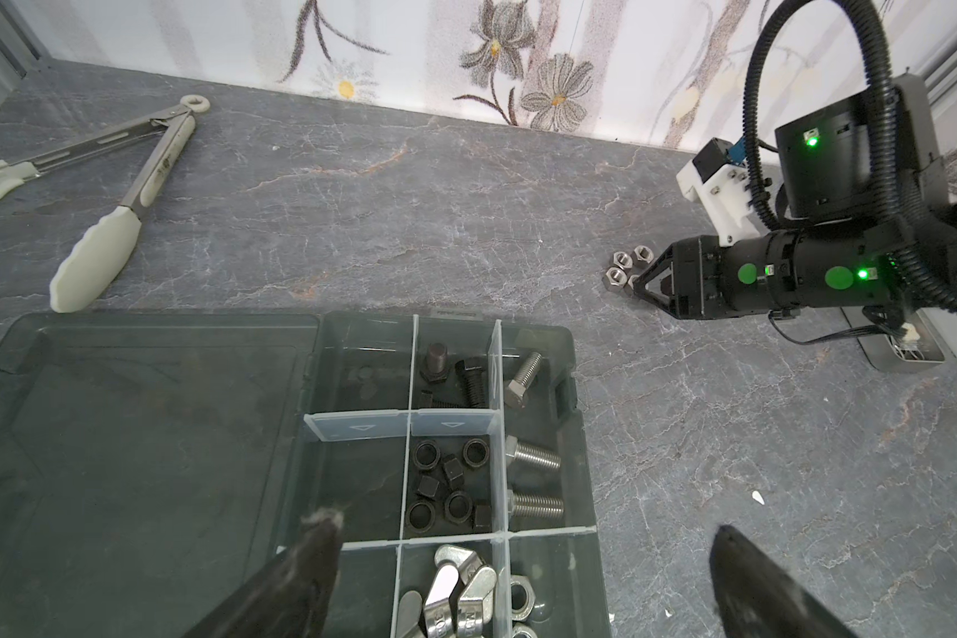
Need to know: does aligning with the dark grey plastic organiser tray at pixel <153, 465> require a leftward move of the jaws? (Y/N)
Y
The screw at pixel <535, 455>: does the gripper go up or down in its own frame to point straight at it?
down
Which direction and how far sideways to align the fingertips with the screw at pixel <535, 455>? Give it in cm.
right: 1.2
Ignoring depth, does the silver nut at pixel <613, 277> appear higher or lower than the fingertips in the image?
higher
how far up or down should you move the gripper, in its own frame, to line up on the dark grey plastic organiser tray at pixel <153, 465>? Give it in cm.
down: 10.2
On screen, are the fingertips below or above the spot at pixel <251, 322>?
below
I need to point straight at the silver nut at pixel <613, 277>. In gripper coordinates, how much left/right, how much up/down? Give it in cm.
right: 10.9 / down: 5.8
